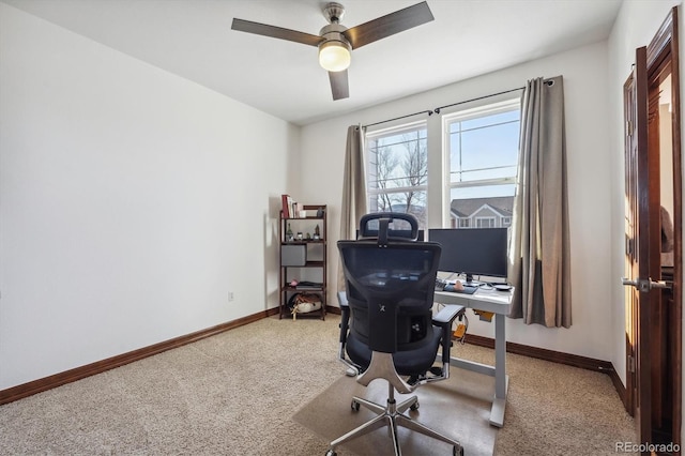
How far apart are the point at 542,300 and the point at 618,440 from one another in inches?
44.8

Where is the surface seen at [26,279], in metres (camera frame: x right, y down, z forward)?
(-2.27, 0.37, 2.10)

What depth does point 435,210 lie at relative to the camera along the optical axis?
10.7 ft

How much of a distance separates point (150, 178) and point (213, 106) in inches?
44.1

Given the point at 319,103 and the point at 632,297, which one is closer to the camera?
the point at 632,297

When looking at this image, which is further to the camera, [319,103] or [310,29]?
[319,103]

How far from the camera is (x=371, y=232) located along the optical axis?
1.81 m

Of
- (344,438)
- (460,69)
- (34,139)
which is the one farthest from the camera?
(460,69)

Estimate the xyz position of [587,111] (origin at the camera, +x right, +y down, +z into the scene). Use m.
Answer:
(2.07, -0.98, 2.48)

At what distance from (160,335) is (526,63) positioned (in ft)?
14.3

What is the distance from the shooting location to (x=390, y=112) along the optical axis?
3.63 metres

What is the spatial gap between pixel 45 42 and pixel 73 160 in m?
0.86

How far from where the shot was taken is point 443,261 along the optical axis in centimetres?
251

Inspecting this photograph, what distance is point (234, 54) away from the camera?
260 centimetres

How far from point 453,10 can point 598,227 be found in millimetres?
2081

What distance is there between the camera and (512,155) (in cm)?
291

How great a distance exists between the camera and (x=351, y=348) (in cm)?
158

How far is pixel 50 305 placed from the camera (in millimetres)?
2201

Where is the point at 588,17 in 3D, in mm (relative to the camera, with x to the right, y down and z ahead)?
(1801, -1542, 2143)

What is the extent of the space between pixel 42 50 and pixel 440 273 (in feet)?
12.7

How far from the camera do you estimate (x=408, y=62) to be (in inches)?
108

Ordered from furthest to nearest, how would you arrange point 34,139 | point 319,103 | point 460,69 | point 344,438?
point 319,103 → point 460,69 → point 34,139 → point 344,438

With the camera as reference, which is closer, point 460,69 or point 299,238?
point 460,69
